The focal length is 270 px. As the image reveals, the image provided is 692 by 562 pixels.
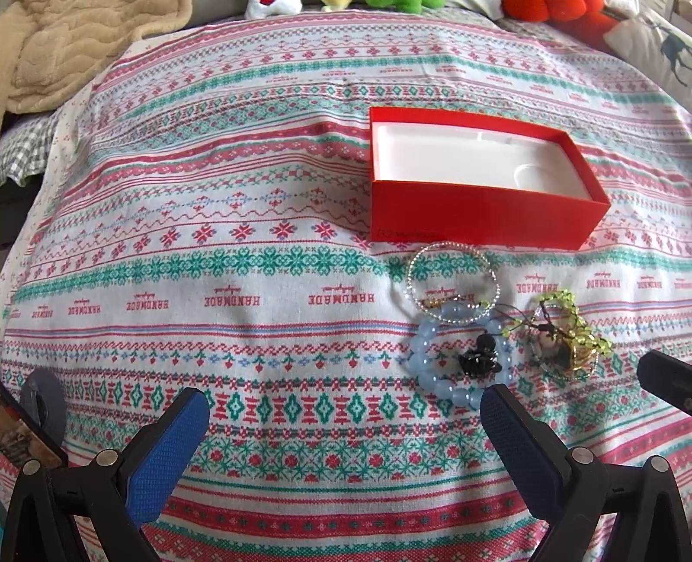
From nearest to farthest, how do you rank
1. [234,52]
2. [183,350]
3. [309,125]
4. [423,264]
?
[183,350] → [423,264] → [309,125] → [234,52]

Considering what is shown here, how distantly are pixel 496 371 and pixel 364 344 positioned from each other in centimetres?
9.3

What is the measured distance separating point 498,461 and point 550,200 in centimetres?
18.5

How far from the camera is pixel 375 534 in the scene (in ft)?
0.465

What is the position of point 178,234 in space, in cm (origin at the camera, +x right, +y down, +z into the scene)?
(-13.9, -4.6, 23.2)

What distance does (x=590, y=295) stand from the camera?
0.216m

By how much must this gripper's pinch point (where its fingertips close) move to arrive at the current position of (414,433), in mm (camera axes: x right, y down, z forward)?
(42, 53, 46)

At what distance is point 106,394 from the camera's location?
0.178 metres

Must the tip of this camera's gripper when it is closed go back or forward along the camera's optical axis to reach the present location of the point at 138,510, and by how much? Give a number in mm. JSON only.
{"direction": "back", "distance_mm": 80}

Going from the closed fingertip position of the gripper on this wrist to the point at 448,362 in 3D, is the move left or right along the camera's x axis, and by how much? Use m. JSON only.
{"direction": "right", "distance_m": 0.070}

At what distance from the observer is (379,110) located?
0.242 metres

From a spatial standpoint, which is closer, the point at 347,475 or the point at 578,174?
the point at 347,475

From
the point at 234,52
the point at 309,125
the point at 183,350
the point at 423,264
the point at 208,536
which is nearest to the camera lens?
the point at 208,536

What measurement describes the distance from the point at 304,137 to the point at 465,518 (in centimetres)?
34.9

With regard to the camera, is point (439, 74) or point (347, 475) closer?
point (347, 475)

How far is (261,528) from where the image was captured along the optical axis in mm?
141

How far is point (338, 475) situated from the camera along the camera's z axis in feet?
0.523

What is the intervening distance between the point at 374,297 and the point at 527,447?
160 millimetres

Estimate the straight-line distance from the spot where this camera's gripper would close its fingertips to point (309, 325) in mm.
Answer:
86

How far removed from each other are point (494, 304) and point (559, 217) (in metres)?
0.090

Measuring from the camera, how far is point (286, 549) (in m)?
0.134

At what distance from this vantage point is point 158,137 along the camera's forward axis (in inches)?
12.41

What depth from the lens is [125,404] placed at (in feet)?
0.577

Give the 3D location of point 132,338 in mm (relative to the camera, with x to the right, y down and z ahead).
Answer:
(-165, 38, 200)

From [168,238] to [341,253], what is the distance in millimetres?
146

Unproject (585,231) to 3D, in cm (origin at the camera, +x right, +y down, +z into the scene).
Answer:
(20.6, -5.0, 21.1)
